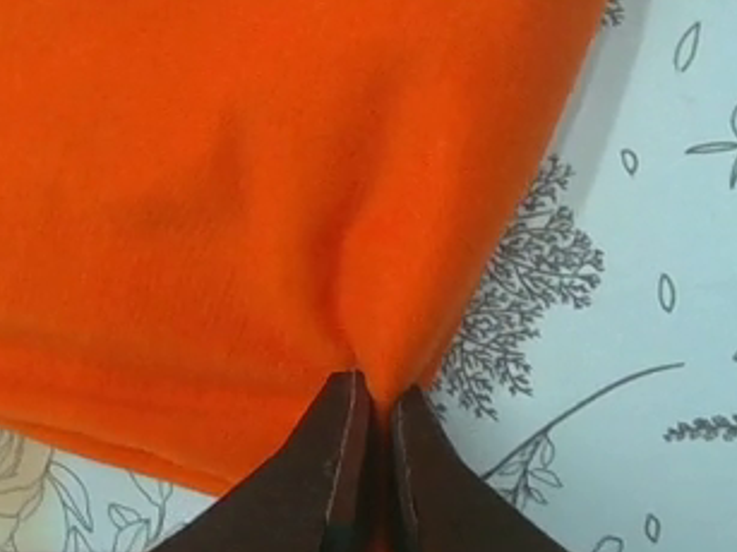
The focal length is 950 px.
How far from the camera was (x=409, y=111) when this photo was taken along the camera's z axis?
143mm

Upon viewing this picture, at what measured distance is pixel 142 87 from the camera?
5.87 inches

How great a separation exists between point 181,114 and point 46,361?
0.05m

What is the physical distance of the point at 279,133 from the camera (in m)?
0.15

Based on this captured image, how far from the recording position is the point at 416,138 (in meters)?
0.14

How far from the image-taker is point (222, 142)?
0.483 ft

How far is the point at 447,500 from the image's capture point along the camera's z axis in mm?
94

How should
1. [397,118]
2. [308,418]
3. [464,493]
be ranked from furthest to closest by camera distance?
[397,118] > [308,418] > [464,493]

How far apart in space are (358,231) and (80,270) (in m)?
0.04

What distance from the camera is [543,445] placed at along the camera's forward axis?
15.1cm

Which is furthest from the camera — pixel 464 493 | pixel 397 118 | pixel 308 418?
pixel 397 118

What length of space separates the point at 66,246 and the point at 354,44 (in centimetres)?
5.6

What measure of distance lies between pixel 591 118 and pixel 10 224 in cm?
9.4

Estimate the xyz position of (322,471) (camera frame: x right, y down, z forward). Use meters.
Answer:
(-0.005, 0.021, 0.102)

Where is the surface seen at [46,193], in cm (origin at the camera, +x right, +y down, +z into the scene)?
(-5.1, -1.3, 15.2)

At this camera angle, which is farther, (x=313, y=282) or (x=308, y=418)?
(x=313, y=282)

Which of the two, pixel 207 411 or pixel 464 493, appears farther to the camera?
pixel 207 411

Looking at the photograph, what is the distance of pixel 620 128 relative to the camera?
14.7cm

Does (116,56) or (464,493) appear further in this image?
(116,56)

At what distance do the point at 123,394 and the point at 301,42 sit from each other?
0.209ft

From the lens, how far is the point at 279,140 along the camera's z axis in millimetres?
146

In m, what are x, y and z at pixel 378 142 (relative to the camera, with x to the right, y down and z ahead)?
(0.002, -0.020, 0.144)
